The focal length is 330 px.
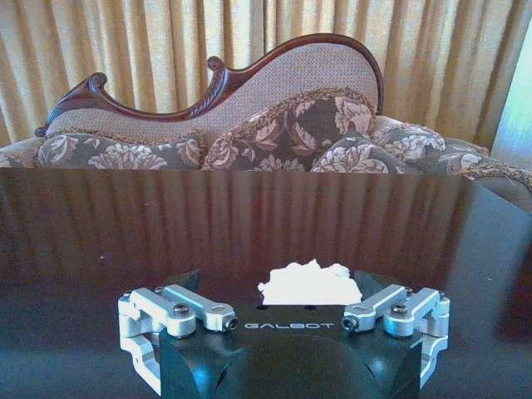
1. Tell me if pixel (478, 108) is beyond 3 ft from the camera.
Yes
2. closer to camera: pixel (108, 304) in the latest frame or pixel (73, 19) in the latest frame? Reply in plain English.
Between pixel (108, 304) in the latest frame and pixel (73, 19) in the latest frame, the one more in the foreground is pixel (108, 304) in the latest frame.
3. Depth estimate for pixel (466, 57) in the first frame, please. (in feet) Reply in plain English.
Pixel (466, 57) in the first frame sits 6.7 ft from the camera.
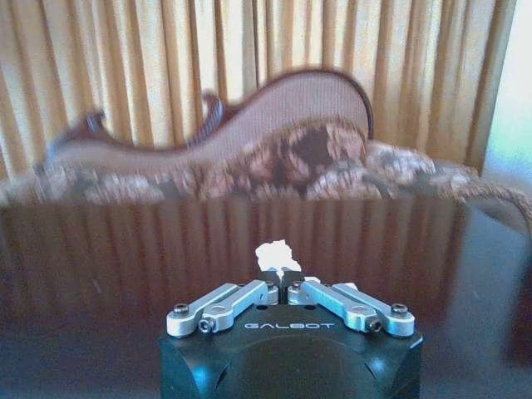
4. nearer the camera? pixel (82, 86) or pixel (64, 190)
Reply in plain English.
Between pixel (82, 86) and pixel (64, 190), the one more in the foreground is pixel (64, 190).
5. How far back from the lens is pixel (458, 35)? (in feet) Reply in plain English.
In this image, the depth of pixel (458, 35) is roughly 6.7 ft.
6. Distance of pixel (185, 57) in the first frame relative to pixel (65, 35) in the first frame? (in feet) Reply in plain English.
The distance of pixel (65, 35) in the first frame from pixel (185, 57) in the first frame is about 2.4 ft.
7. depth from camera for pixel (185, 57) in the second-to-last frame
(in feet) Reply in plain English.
The distance from the camera to pixel (185, 57) in the second-to-last frame is 6.5 ft.
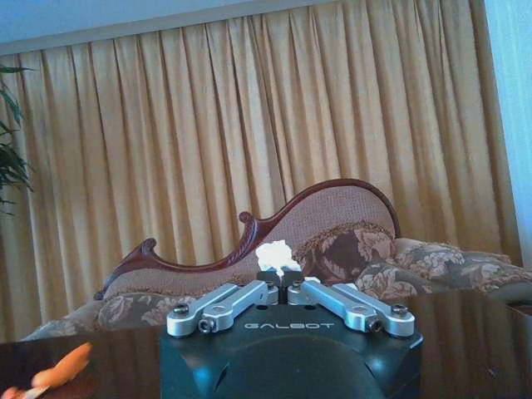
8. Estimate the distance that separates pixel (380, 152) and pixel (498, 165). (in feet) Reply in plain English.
The 3D distance between pixel (380, 152) and pixel (498, 165) comes to 2.6 ft.
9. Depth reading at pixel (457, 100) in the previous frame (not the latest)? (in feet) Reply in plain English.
Pixel (457, 100) in the previous frame (not the latest) appears at a camera distance of 7.1 ft.
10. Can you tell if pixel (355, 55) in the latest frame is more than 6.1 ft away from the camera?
Yes
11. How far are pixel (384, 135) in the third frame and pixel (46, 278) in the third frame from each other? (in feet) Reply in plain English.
distance from pixel (384, 135) in the third frame to pixel (46, 278) in the third frame is roughly 8.6 ft
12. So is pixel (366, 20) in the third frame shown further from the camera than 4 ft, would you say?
Yes
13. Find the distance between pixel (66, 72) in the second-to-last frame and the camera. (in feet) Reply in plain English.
The picture puts pixel (66, 72) in the second-to-last frame at a depth of 6.6 ft.
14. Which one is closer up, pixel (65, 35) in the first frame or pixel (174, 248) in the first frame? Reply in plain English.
In the depth comparison of pixel (65, 35) in the first frame and pixel (174, 248) in the first frame, the closer one is pixel (174, 248) in the first frame.
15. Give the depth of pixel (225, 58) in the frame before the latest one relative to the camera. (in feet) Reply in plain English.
Seen from the camera, pixel (225, 58) in the frame before the latest one lies at a depth of 6.5 ft.
